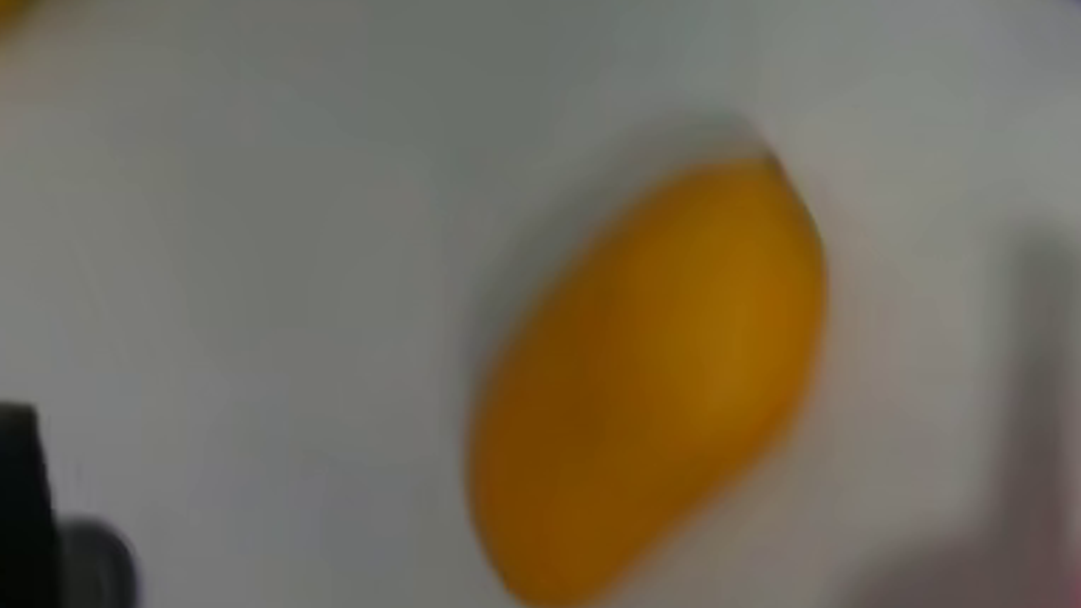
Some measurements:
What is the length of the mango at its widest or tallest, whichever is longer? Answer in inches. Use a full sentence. Along its longest axis, the mango measures 4.5 inches.
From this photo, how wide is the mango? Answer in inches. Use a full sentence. Side to side, the width of the mango is about 2.6 inches.
